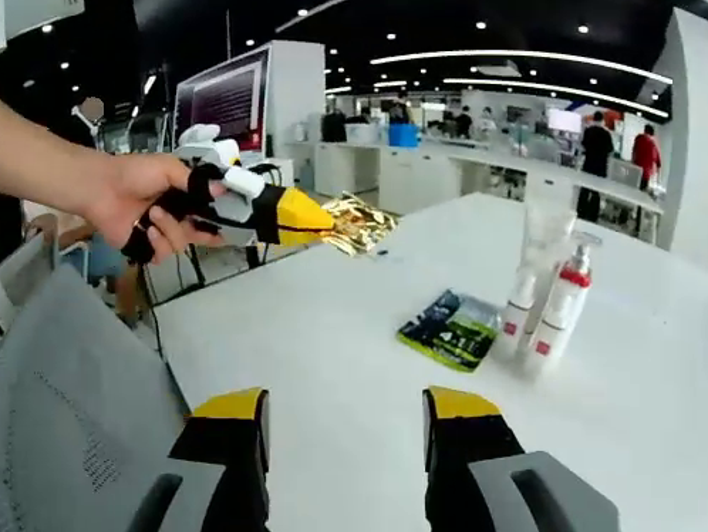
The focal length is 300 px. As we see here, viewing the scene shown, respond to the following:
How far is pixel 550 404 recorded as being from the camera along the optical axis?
0.246 meters

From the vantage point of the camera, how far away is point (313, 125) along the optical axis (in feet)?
12.266

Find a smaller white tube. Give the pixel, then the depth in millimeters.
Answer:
[518,312], 283 millimeters

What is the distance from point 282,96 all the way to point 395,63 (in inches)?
96.92

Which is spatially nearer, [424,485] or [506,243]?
[424,485]

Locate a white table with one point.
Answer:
(684,394)

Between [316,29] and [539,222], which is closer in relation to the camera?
[539,222]

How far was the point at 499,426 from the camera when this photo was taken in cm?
7.5

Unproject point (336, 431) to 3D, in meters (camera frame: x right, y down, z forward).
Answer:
(-0.015, 0.153, 0.247)

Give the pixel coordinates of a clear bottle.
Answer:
(545, 229)

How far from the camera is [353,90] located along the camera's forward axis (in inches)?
198.13

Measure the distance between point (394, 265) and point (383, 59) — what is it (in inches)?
220.34

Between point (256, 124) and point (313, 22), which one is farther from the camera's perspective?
point (313, 22)

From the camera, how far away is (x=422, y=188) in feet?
9.098

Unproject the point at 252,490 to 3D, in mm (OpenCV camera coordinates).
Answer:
(-27, 61, 61)

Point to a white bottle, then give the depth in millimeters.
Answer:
(565,305), 240 millimeters

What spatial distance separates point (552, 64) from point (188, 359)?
20.429 ft

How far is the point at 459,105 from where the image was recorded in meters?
4.742

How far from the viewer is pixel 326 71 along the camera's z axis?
15.733 feet

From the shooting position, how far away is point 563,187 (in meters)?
1.793

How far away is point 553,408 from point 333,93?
578.3 cm

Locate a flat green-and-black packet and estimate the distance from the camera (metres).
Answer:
(452, 327), 0.374 metres
